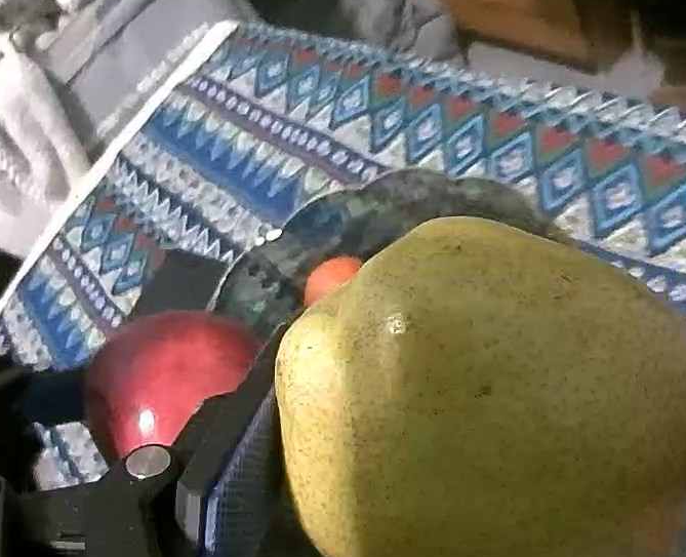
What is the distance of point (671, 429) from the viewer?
0.083 metres

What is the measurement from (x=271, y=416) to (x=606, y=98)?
324 millimetres

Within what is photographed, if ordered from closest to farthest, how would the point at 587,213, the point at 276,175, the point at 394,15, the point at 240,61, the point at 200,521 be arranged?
the point at 200,521 → the point at 587,213 → the point at 276,175 → the point at 240,61 → the point at 394,15

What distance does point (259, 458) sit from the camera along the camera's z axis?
0.096m

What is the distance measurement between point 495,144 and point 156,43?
1.293 feet

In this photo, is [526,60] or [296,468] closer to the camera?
[296,468]

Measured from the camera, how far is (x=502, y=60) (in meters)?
0.926

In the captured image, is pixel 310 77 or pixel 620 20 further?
pixel 620 20

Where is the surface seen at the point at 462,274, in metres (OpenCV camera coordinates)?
(0.017, -0.001, 0.090)

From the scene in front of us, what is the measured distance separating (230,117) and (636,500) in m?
0.496

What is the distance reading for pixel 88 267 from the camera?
21.14 inches

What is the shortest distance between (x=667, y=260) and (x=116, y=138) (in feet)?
1.678

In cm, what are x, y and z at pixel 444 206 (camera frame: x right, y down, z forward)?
(5.4, -3.8, 33.4)

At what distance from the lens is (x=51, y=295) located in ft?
1.777

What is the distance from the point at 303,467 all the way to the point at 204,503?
19mm

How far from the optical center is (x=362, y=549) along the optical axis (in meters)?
0.090

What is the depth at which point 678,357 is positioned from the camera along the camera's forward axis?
0.087 m

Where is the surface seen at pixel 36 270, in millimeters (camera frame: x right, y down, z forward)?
(-299, 3, 563)

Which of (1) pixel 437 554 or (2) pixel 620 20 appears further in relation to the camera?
(2) pixel 620 20

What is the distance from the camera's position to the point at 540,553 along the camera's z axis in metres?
0.081

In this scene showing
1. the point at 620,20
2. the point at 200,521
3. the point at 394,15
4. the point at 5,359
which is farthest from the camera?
the point at 394,15

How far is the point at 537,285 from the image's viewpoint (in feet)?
0.289
